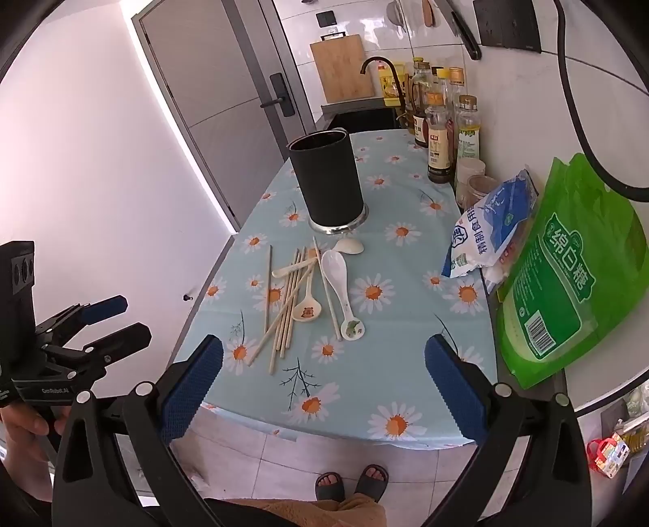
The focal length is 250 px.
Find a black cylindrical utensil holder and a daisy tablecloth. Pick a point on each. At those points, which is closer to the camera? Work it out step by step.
Black cylindrical utensil holder: at (329, 178), depth ≈ 38.3 cm
Daisy tablecloth: at (406, 365), depth ≈ 26.6 cm
Comparison: 26.6 < 38.3
Closer to the camera: daisy tablecloth
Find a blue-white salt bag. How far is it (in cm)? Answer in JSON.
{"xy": [491, 231], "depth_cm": 27.9}
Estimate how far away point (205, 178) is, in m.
1.663
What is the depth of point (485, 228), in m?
0.291
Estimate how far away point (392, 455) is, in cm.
82.9
